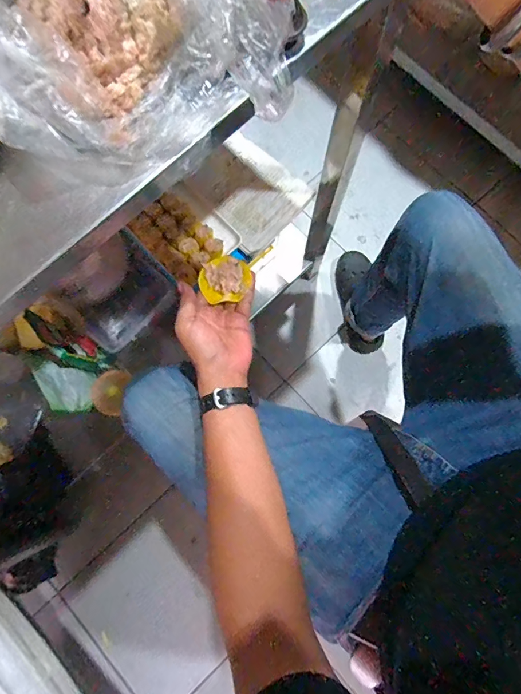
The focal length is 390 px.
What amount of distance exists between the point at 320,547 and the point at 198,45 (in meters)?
0.476

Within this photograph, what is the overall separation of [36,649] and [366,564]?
56.6cm

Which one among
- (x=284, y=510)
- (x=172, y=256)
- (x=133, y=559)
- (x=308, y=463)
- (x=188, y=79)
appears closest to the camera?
(x=188, y=79)

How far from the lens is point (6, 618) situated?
602 millimetres

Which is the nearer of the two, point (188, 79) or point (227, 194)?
point (188, 79)

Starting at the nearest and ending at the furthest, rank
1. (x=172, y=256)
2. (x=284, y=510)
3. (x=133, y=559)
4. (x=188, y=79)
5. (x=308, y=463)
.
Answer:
(x=188, y=79) → (x=284, y=510) → (x=308, y=463) → (x=172, y=256) → (x=133, y=559)

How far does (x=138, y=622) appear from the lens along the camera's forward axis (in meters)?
1.004

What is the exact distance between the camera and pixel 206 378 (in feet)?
1.486

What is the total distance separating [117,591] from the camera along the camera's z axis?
1013mm

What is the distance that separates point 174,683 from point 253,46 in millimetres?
1297

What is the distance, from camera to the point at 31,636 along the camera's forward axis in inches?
24.17

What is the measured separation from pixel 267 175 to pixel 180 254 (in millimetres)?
231

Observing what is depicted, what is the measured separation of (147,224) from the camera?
0.728m

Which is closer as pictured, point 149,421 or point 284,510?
point 284,510

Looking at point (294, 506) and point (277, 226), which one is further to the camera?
point (277, 226)

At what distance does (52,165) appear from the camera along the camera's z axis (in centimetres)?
31.7

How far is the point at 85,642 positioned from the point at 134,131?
1.127 meters

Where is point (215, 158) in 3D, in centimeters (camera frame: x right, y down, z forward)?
(-8.9, -37.4, 77.4)

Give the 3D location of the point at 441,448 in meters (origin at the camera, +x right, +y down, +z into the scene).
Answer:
(0.212, 0.120, 0.451)

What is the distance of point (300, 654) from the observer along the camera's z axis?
335mm

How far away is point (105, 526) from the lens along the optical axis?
106.5 cm

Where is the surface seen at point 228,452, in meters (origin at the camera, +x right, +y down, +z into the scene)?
(-0.035, 0.116, 0.419)

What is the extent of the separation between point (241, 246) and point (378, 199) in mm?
599
